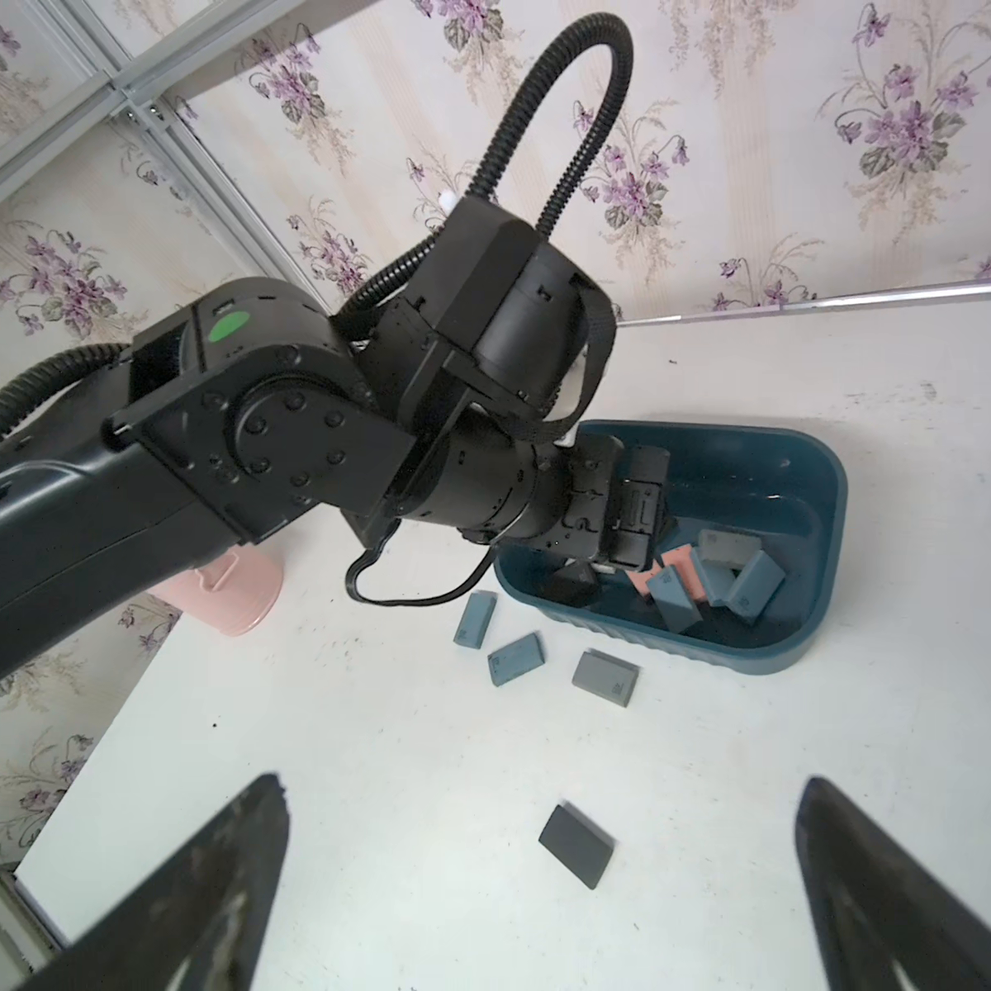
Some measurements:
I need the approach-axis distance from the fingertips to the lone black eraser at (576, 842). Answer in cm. ~16.7 centimeters
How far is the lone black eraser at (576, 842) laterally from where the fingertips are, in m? 0.029 meters right
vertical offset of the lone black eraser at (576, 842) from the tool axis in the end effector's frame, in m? 0.265 meters down
